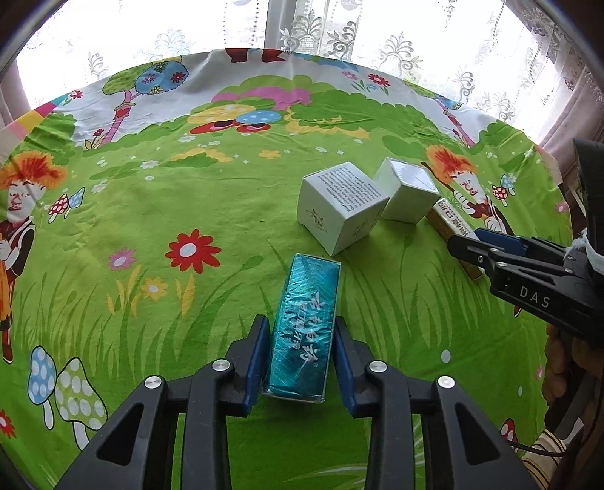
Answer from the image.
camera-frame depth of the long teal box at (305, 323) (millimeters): 100
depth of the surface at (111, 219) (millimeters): 148
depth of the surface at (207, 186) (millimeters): 176
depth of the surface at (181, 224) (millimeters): 155
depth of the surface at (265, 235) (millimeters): 159
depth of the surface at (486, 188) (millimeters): 256
